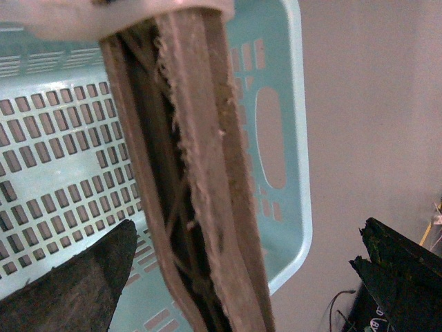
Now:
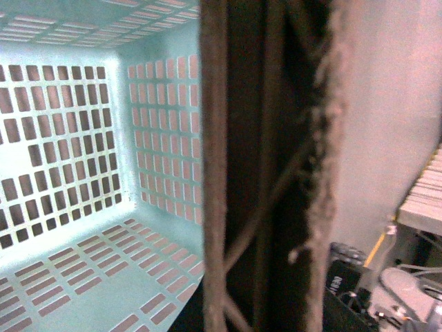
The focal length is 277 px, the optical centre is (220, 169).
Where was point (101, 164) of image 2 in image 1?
hidden
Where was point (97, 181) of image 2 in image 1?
hidden
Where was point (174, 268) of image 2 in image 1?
out of view
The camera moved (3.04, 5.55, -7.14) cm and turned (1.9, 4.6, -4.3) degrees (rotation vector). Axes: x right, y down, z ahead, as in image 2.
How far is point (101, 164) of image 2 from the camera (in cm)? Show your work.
Same point in image 1: hidden, so can't triangulate
Depth ~ 31.6 cm
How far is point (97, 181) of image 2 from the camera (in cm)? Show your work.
Same point in image 1: hidden, so can't triangulate
Depth ~ 31.6 cm
